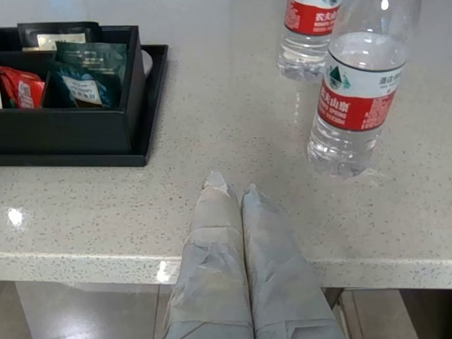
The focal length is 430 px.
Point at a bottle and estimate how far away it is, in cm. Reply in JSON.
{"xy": [377, 24], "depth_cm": 31.0}
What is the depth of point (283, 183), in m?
0.41
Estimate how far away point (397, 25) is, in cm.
30.8
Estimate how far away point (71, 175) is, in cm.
42.7
